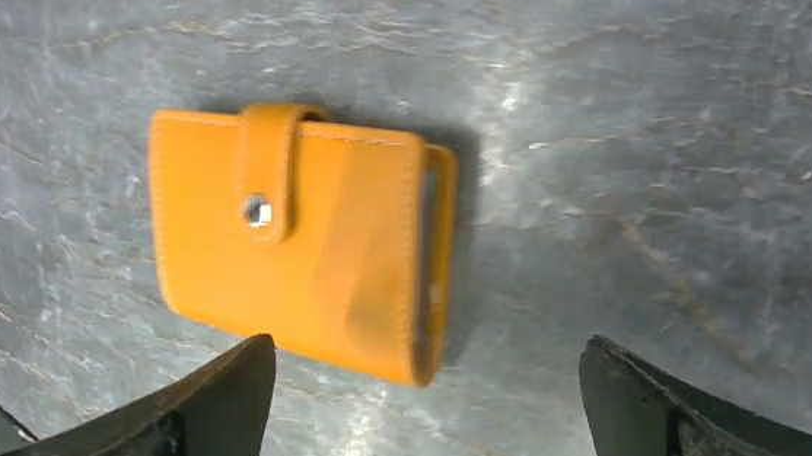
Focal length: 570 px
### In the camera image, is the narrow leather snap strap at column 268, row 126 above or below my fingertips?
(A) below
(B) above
(B) above

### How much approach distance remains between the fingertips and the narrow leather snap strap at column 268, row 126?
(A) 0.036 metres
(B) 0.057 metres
(B) 0.057 metres

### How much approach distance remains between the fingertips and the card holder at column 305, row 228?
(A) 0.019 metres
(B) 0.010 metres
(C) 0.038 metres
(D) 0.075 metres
(C) 0.038 metres

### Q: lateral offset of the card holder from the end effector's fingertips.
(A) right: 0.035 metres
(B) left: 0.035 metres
(B) left: 0.035 metres

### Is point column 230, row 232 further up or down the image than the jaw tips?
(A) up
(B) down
(A) up

